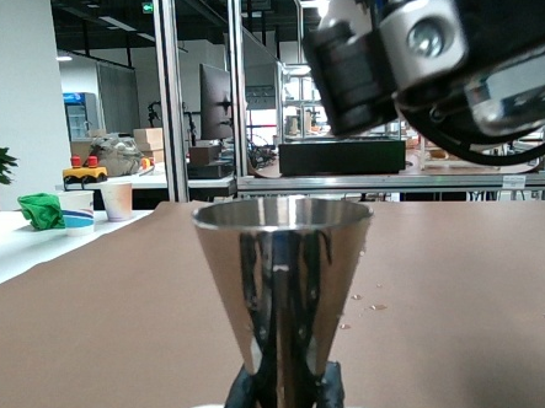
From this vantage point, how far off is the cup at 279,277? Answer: Close to 0.110 m.
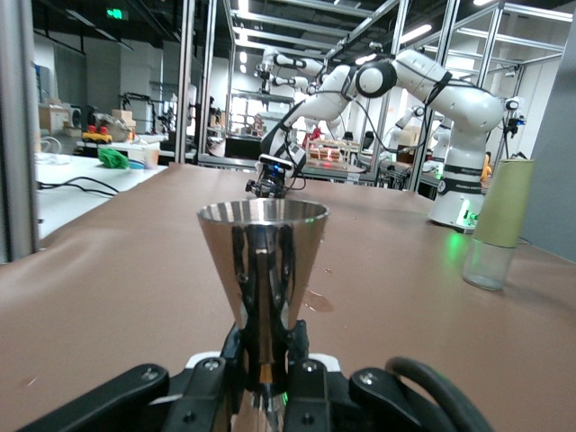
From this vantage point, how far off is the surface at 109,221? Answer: Close to 0.722 m.
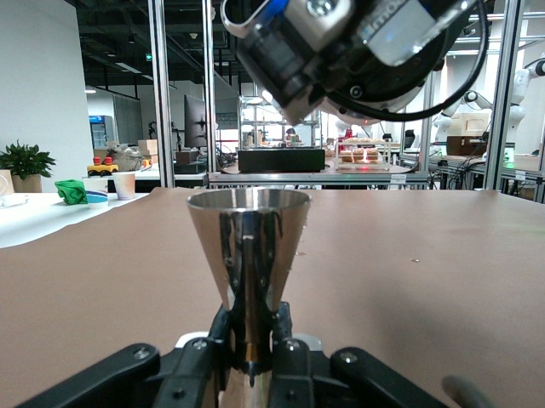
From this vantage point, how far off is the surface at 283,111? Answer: Close to 0.231 m.
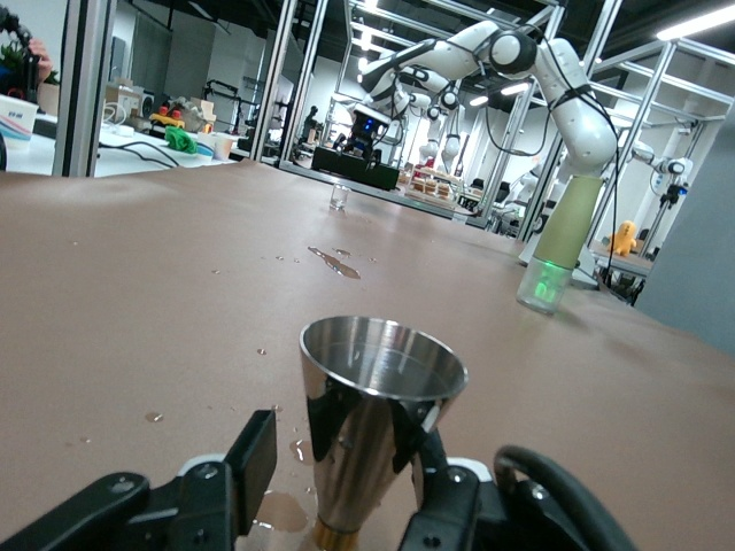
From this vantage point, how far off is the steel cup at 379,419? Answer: Close to 0.120 m.
